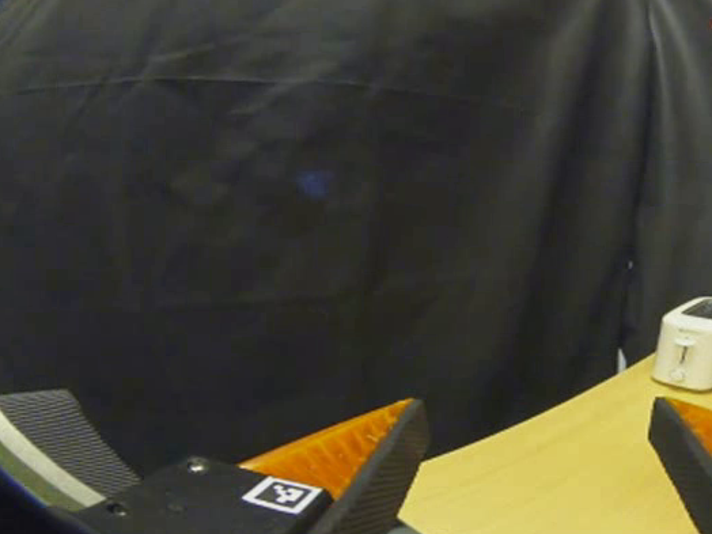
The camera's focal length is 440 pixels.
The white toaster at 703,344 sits 0.487 m from the camera.
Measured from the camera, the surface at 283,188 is 0.606 m away.
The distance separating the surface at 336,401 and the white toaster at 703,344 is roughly 0.593 m.
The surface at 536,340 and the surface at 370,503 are 0.777 m apart.
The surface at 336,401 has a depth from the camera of 0.690 m.
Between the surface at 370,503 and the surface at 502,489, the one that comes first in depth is the surface at 370,503.
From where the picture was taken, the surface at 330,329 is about 0.664 m away.
